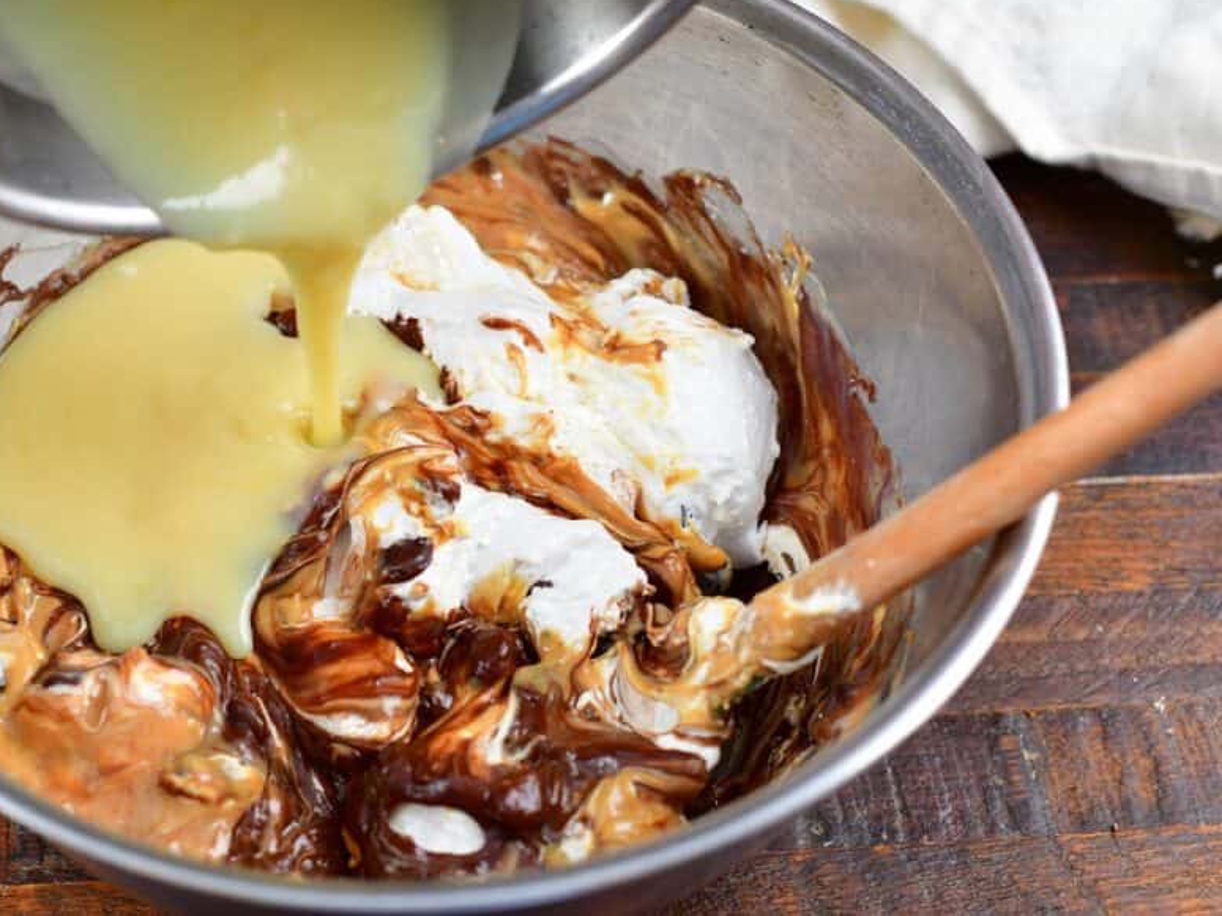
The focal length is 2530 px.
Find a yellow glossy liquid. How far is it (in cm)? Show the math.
Position in the image: (155, 439)
Endpoints: (10, 544), (358, 317)
Size in pixels = sqrt((358 - 10)^2 + (544 - 317)^2) = 415 px
Real size: about 7.5 cm
Distance from the camera = focal length * real size / size in pixels = 2530 * 7.5 / 415 = 45.7 cm
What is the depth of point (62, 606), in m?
0.435
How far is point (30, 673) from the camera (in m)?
0.421
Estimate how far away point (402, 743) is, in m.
0.420
